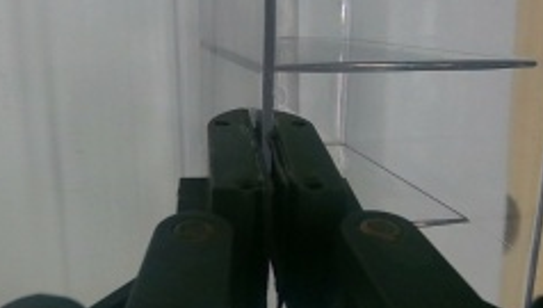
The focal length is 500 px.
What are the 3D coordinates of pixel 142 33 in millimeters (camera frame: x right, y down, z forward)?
(-49, -46, 183)

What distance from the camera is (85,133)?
0.594ft

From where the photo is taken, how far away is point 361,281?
0.066 metres

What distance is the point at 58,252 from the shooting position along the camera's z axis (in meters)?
0.186

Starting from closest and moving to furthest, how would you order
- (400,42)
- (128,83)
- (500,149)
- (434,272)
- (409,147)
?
1. (434,272)
2. (128,83)
3. (400,42)
4. (409,147)
5. (500,149)

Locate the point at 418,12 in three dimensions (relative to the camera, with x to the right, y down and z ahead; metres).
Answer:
(0.068, -0.066, 0.237)

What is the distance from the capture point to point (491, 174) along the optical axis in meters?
0.285

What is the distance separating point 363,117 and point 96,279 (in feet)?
0.467

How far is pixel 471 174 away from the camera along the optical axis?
10.97 inches

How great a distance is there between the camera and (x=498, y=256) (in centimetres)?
30.0

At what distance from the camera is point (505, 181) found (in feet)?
0.956

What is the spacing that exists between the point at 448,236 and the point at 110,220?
18.1cm

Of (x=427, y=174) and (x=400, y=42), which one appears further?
(x=427, y=174)

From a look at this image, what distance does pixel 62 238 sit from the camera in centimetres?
18.6

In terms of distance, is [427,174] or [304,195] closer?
[304,195]

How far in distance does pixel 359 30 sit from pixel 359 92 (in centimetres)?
3.1
